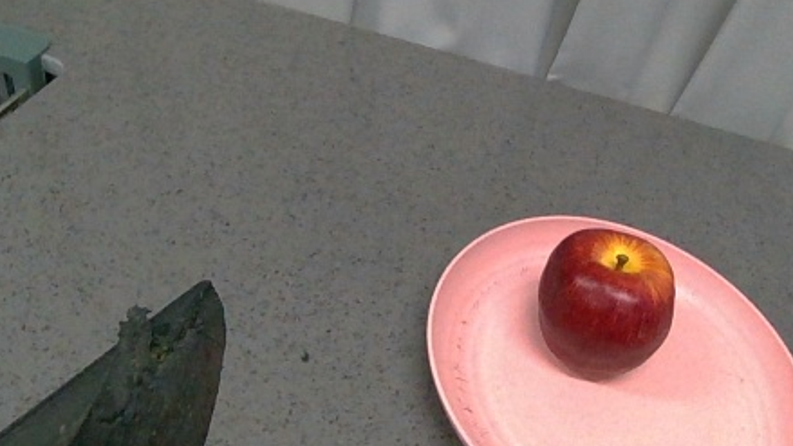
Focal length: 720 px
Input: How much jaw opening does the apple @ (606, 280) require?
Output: 7.2 centimeters.
